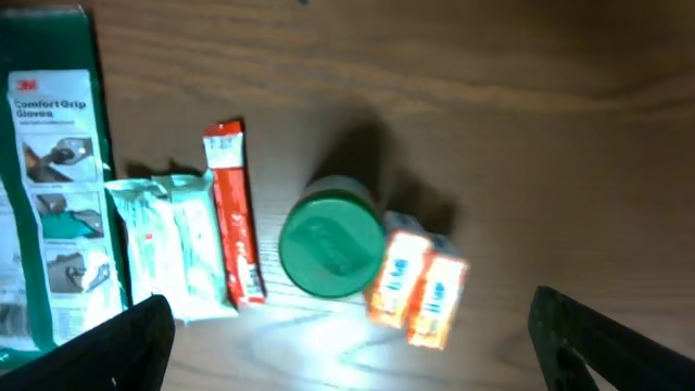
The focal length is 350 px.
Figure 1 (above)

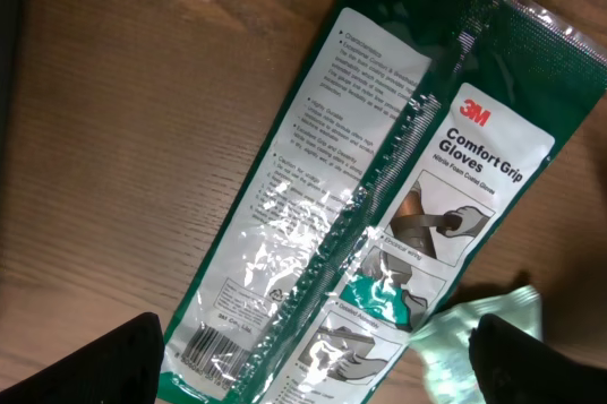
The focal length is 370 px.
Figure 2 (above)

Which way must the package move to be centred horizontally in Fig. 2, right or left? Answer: left
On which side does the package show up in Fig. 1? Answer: left
